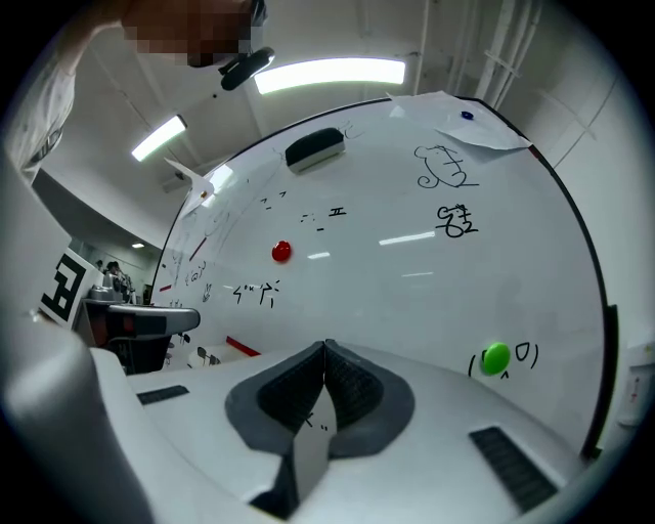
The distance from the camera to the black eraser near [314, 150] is 23.8 cm.
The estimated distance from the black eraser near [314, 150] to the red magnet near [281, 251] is 18.9 cm.
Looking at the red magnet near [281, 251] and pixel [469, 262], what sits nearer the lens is pixel [469, 262].
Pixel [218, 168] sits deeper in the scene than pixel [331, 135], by 28.0 cm.
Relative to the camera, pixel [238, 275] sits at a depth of 23.0 cm.
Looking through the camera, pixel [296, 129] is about 36.5 cm away.
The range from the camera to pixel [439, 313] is 12.4 cm.
